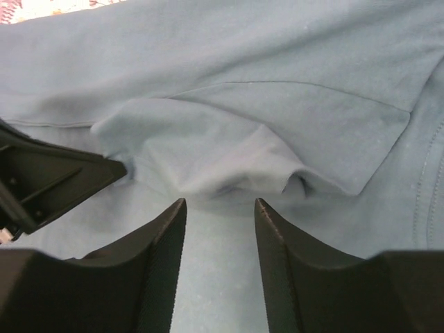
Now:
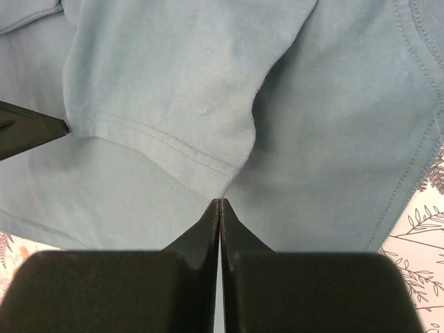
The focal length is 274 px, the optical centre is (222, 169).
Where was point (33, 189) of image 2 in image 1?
hidden
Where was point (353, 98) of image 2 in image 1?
hidden
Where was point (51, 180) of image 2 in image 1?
hidden
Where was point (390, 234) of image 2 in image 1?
out of view
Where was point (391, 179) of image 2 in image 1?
out of view
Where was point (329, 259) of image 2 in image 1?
on the gripper
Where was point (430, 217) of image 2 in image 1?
out of view
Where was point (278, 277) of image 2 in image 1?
on the gripper
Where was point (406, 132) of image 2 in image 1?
out of view
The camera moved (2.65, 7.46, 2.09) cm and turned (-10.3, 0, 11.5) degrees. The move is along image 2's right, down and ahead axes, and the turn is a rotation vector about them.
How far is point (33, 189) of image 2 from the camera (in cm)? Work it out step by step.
In image 1: hidden, so can't triangulate
Estimated depth ≈ 32.3 cm
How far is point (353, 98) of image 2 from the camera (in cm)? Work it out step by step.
In image 1: hidden, so can't triangulate
Estimated depth ≈ 15.6 cm
